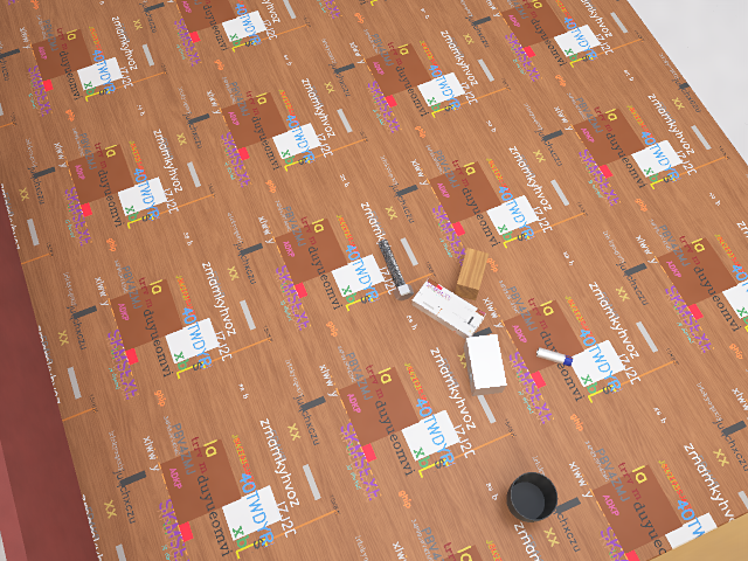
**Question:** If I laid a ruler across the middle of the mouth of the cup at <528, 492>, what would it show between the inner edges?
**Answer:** 5.7cm.

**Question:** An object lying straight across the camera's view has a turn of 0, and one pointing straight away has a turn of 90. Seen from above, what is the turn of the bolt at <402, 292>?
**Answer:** 70 deg.

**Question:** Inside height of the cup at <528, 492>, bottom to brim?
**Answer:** 5.6cm.

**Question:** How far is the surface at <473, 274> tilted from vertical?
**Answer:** 90 deg.

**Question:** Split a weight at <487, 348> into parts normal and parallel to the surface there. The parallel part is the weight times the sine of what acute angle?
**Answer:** 0 deg.

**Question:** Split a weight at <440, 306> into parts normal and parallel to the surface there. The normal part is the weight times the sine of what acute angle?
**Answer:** 90 deg.

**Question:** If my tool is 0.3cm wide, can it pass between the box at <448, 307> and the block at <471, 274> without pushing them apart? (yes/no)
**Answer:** Yes.

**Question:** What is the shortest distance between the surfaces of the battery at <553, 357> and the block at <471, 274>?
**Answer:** 11.5cm.

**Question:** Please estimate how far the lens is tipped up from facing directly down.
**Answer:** 23 deg.

